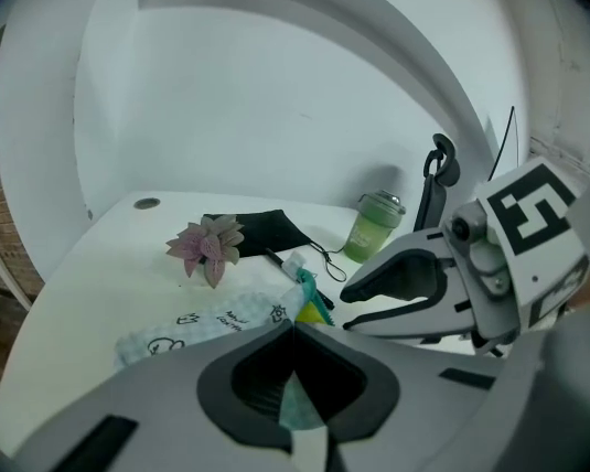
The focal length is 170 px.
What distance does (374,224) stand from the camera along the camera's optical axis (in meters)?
0.301

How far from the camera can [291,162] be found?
1.775 feet

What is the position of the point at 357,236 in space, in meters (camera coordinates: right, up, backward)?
(0.129, -0.001, -0.330)

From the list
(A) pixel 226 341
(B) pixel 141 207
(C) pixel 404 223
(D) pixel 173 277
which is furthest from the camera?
(C) pixel 404 223

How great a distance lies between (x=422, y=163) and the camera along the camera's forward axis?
0.735 metres

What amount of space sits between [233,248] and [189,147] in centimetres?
42.3

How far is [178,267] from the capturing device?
8.48 inches

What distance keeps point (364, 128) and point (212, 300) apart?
0.721 metres

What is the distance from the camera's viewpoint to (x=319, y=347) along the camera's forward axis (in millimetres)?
71

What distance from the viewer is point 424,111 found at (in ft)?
1.856

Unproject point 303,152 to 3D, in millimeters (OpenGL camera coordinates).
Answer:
(31, 286, -538)

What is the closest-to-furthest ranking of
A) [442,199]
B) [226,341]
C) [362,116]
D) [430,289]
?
[226,341], [430,289], [362,116], [442,199]

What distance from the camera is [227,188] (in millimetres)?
503

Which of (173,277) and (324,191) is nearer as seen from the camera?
(173,277)

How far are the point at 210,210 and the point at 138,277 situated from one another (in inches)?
9.33

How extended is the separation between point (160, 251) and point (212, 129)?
38.2 centimetres

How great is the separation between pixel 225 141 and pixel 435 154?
0.760 m

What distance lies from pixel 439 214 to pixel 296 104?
29.76 inches

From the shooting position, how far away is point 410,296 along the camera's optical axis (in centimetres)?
15.9

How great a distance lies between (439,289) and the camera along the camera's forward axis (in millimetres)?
97

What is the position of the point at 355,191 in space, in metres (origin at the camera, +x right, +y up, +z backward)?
(0.263, 0.195, -0.689)

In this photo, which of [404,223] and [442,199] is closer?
[442,199]

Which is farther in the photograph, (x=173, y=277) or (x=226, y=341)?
(x=173, y=277)
